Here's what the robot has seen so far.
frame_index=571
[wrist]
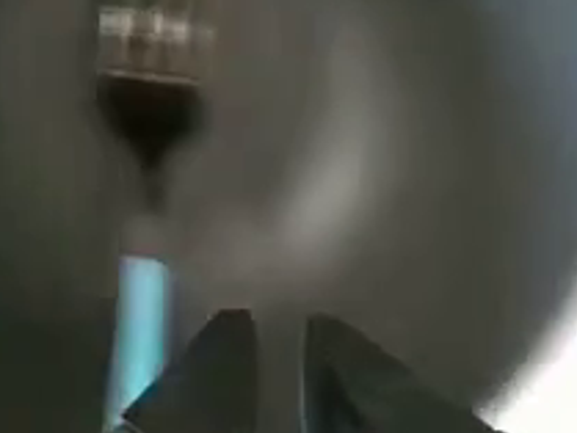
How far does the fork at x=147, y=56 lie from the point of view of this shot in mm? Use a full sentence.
In this image, the depth of the fork at x=147, y=56 is roughly 175 mm.

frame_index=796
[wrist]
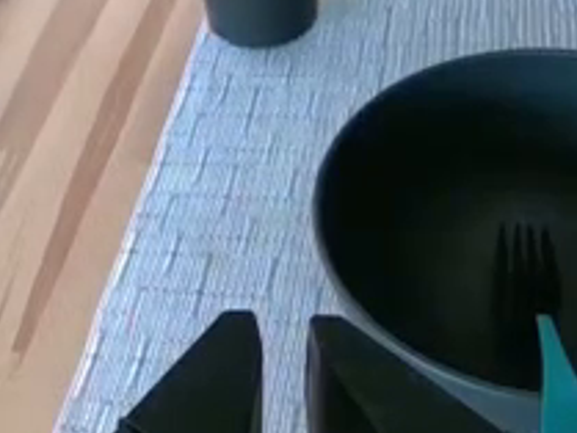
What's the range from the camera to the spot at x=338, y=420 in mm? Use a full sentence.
The spot at x=338, y=420 has a depth from the camera of 89 mm.

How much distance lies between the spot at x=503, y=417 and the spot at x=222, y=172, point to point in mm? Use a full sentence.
The actual distance between the spot at x=503, y=417 and the spot at x=222, y=172 is close to 218 mm.

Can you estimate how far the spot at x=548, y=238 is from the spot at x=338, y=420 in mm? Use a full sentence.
The straight-line distance between the spot at x=338, y=420 and the spot at x=548, y=238 is 290 mm.

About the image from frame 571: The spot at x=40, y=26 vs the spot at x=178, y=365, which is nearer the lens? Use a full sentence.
Of the two, the spot at x=40, y=26 and the spot at x=178, y=365, the one nearest the camera is the spot at x=178, y=365.

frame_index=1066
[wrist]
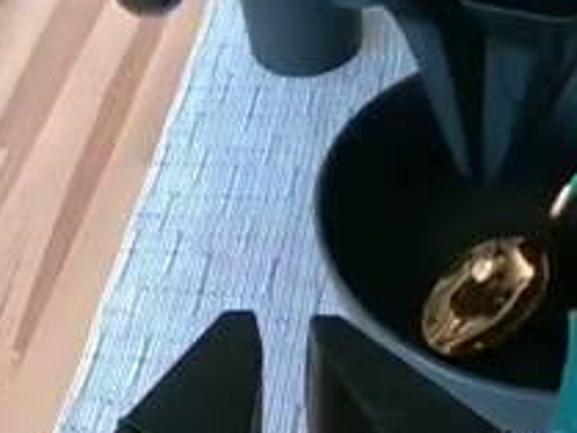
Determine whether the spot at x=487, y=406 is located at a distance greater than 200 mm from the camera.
yes

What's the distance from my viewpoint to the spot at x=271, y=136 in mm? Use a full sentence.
The distance from the camera to the spot at x=271, y=136 is 458 mm.

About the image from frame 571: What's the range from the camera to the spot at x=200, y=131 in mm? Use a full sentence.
Looking through the camera, the spot at x=200, y=131 is about 185 mm away.

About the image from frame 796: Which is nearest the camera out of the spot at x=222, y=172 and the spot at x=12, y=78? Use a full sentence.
Between the spot at x=222, y=172 and the spot at x=12, y=78, the one more in the foreground is the spot at x=222, y=172.

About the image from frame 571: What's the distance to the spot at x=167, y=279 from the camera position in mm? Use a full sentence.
The spot at x=167, y=279 has a depth from the camera of 188 mm.

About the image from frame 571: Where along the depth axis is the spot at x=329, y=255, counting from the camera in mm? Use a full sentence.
The z-distance from the camera to the spot at x=329, y=255 is 191 mm.

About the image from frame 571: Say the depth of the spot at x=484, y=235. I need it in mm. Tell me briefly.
The camera depth at the spot at x=484, y=235 is 172 mm.

